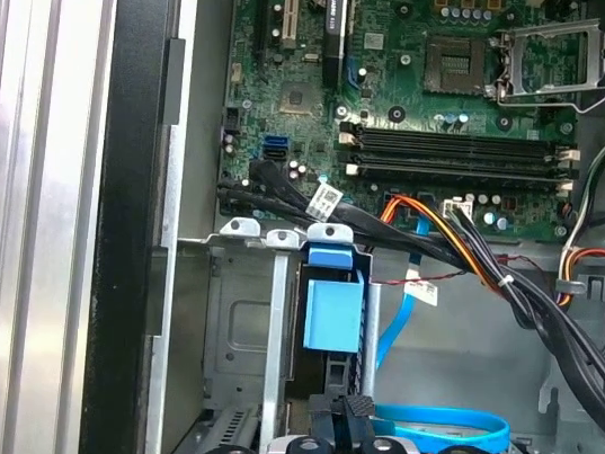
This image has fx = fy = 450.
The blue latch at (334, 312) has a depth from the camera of 17.0 centimetres.
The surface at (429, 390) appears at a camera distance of 32.3 centimetres.
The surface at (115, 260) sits 15.8 centimetres from the camera.
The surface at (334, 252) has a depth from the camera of 16.9 centimetres.
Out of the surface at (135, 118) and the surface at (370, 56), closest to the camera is the surface at (135, 118).
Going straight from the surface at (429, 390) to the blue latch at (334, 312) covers 19.4 centimetres.
